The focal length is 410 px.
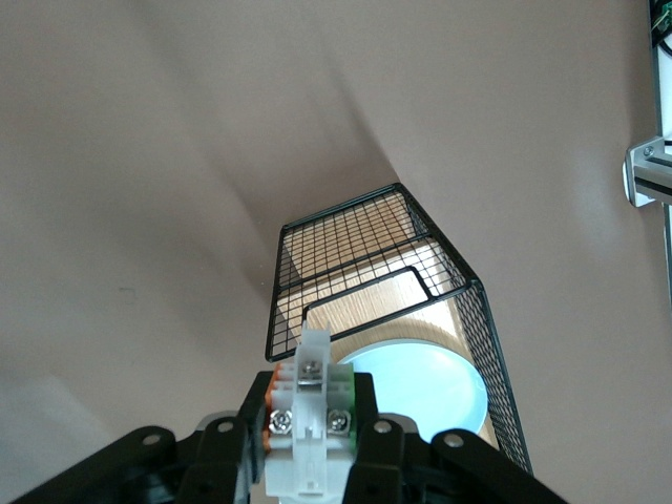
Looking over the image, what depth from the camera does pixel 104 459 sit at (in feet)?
0.332

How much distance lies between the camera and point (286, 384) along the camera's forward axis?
14.2 centimetres

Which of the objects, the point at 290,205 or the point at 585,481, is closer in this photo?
the point at 290,205

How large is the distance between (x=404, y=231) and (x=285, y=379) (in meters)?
0.260

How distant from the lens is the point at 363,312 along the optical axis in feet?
1.241

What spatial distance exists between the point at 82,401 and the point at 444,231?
0.575 meters

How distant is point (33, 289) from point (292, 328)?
1.312ft

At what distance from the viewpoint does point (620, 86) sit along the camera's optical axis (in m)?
0.465

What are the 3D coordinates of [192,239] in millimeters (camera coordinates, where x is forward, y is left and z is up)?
(505, 182, 21)

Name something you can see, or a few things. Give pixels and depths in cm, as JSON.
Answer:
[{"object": "basket", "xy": [368, 242], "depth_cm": 39.0}]

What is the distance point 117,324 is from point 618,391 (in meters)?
0.786

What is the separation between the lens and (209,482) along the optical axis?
0.087 metres

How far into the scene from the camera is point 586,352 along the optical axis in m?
0.629

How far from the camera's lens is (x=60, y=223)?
19.03 inches

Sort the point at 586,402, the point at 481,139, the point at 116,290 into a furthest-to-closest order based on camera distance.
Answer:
the point at 586,402 → the point at 116,290 → the point at 481,139

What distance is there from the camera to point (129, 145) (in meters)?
0.453

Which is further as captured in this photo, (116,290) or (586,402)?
(586,402)

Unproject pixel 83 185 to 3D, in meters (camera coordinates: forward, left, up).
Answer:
(0.467, 0.296, 0.082)
